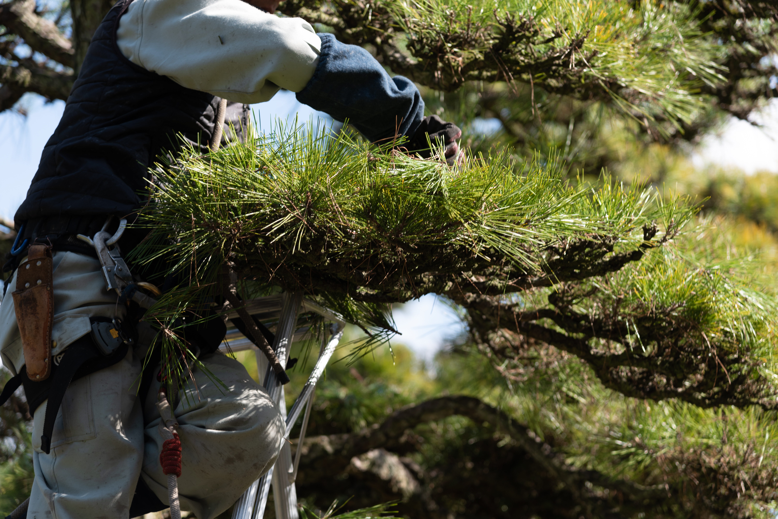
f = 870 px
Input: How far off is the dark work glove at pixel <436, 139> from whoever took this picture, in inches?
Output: In this image, the depth of the dark work glove at pixel <436, 139> is roughly 61.1 in.
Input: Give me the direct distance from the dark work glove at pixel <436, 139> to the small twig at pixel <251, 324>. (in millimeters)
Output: The real-world distance between the dark work glove at pixel <436, 139> and the small twig at pixel <251, 324> is approximately 469 mm.
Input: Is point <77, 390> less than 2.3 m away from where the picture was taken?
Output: Yes.
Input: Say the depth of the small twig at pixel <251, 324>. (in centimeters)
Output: The range from the camera to the small twig at pixel <251, 324> is 155.9 cm.
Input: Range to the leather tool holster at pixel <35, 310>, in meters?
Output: The camera is separated from the leather tool holster at pixel <35, 310> by 1.436 m.
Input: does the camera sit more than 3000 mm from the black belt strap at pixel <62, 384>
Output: No.
